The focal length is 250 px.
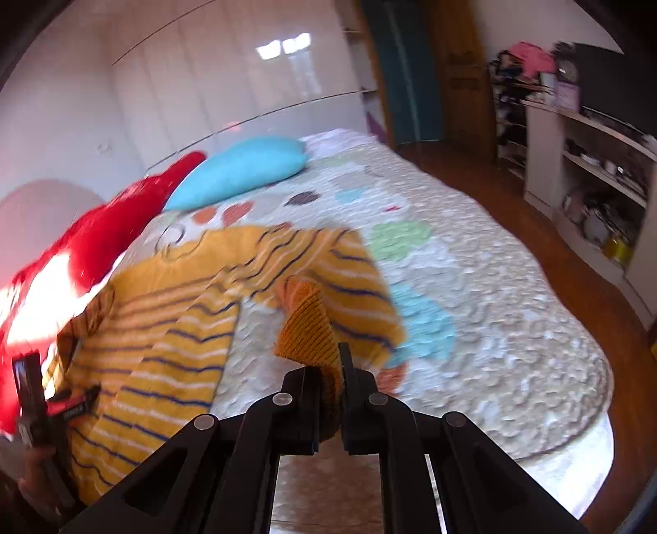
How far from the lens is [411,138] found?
8.703ft

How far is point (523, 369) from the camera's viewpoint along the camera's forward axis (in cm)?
15.1

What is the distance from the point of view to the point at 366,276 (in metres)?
0.254

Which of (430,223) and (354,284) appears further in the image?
(430,223)

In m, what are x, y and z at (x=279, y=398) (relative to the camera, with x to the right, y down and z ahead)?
(-0.015, 0.040, 0.079)

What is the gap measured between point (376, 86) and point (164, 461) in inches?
117.03

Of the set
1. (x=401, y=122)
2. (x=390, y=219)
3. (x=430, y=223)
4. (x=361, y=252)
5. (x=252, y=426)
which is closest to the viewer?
(x=252, y=426)

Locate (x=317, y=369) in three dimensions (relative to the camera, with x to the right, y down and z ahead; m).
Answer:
(-0.003, 0.034, 0.096)

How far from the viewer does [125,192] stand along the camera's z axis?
78.7cm

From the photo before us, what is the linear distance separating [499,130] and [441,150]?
87.1cm

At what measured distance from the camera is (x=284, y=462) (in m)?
0.154

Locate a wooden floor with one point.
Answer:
(583, 288)

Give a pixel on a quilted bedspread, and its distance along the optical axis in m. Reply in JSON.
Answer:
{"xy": [472, 288], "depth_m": 0.228}

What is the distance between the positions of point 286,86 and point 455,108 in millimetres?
1846

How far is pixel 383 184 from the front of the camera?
446mm

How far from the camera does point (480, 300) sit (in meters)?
0.215

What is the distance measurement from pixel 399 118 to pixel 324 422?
327.2cm

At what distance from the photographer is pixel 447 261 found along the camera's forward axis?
10.42 inches

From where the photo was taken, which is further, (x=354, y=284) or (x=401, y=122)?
(x=401, y=122)
